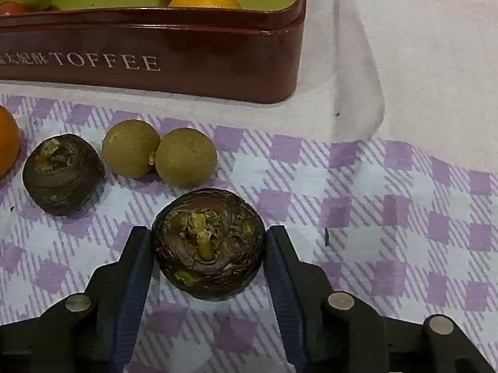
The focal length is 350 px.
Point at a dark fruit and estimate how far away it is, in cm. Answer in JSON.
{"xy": [207, 236], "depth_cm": 10.7}
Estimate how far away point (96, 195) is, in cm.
14.5
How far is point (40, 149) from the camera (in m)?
0.14
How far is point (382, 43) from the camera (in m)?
0.17
